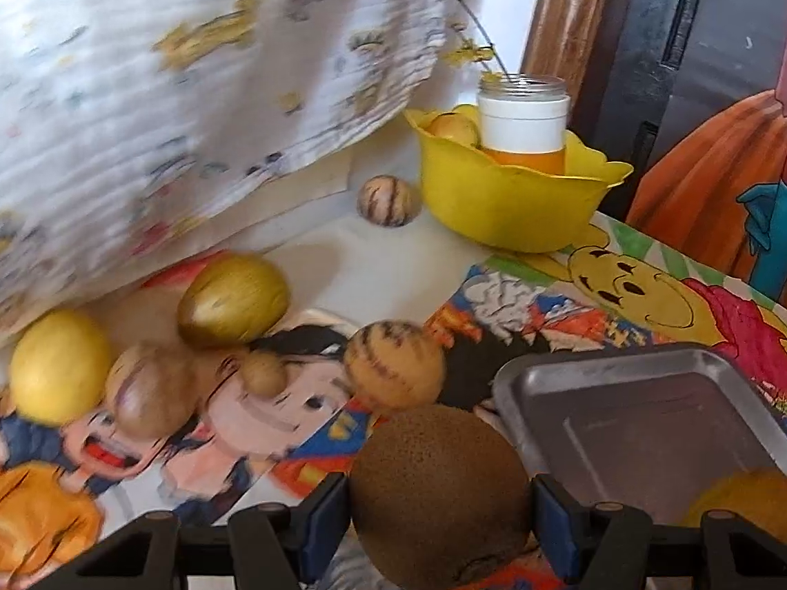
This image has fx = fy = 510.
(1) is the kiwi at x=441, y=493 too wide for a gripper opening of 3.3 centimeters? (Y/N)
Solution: Y
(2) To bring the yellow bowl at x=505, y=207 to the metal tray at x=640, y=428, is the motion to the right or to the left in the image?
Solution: right
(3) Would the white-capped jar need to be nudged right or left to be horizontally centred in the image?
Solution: left
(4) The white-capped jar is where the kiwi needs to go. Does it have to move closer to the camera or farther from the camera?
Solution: farther
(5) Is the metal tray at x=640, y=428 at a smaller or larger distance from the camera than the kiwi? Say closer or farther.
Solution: farther
